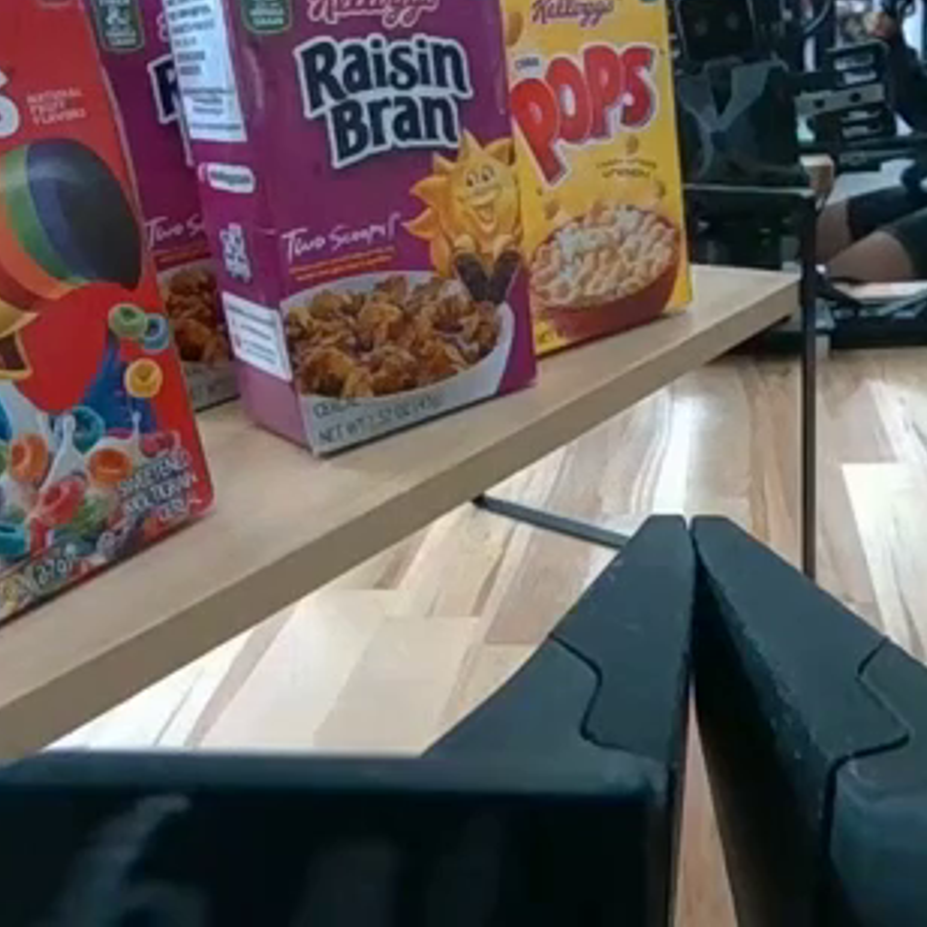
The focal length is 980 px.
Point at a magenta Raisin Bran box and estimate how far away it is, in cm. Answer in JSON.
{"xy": [332, 28], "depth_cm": 22.5}
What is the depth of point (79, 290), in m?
0.190
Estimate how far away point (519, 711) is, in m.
0.063
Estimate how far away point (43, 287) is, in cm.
18.4
